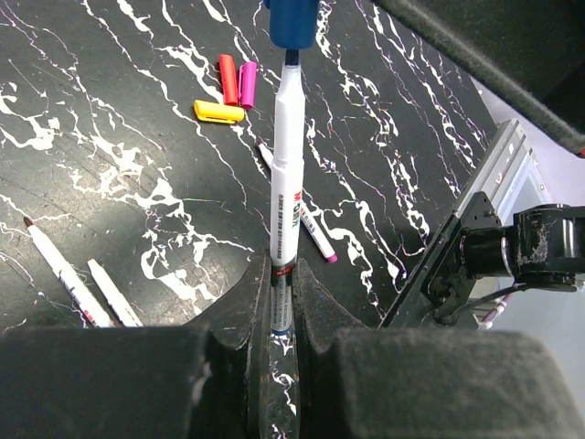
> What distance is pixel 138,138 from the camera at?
Depth: 26.4 centimeters.
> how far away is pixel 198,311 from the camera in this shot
Maybe 27.2 centimeters.
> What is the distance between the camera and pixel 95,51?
Somewhere near 25.5 centimeters.
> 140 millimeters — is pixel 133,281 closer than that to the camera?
No.
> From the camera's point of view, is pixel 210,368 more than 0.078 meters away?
No.
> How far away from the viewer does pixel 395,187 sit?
About 41.5 centimeters.
